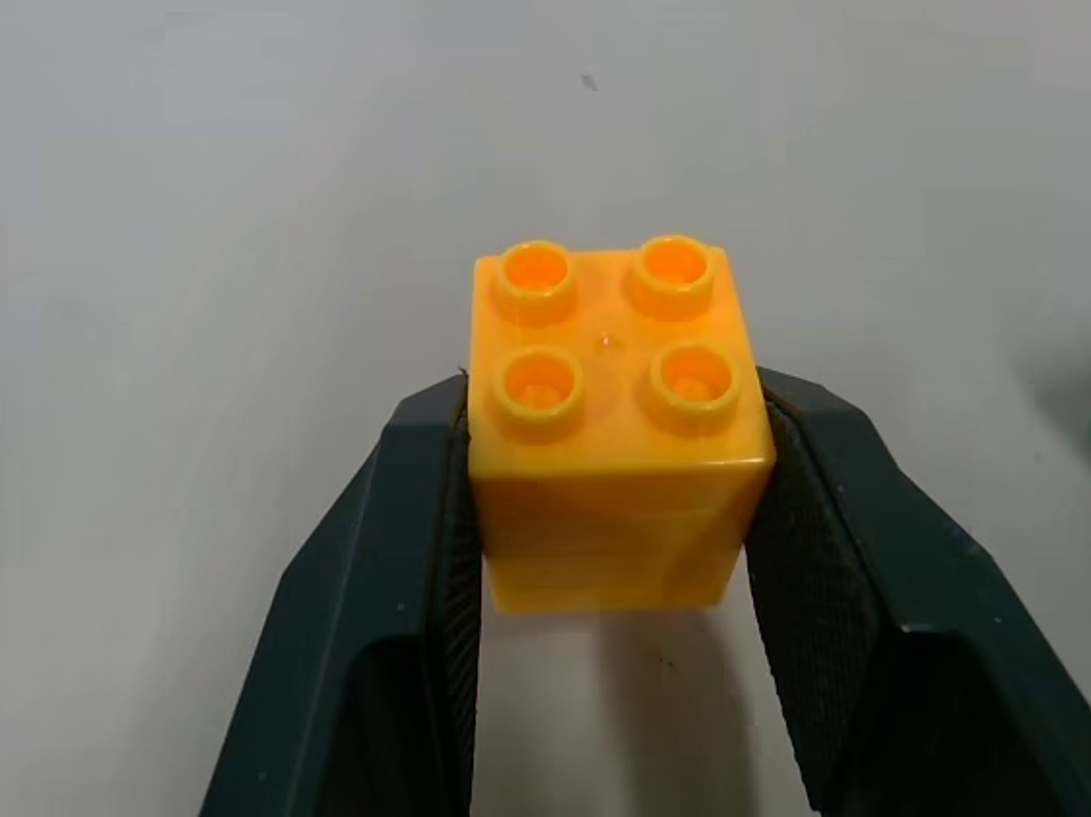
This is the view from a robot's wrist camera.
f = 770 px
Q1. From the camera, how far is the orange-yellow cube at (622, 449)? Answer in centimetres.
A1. 7.8 centimetres

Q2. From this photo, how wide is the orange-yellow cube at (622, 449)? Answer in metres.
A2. 0.031 metres

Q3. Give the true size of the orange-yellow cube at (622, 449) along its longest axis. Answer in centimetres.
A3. 4.6 centimetres

